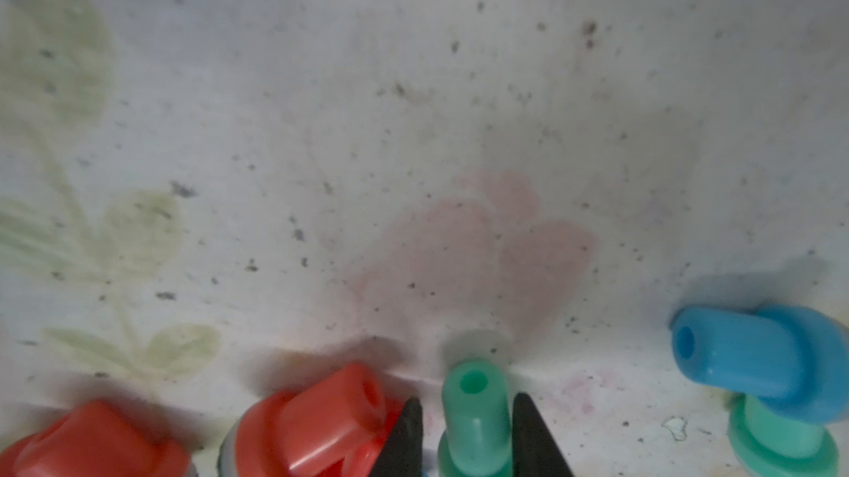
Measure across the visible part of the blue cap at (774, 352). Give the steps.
Real size ≈ 2.3 cm
Edge pixels: (757, 396), (793, 306)
Size in the image = √((793 - 757)² + (396 - 306)²) = 97 px
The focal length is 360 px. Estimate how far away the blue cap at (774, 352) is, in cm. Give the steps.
Distance = focal length × real size / size in the image = 360 × 2.3 / 97 = 8.5 cm
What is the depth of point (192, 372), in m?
0.10
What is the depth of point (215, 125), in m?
0.07
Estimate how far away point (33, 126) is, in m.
0.06
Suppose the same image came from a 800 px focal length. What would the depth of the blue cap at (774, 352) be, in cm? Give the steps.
Distance = focal length × real size / size in the image = 800 × 2.3 / 97 = 19.0 cm
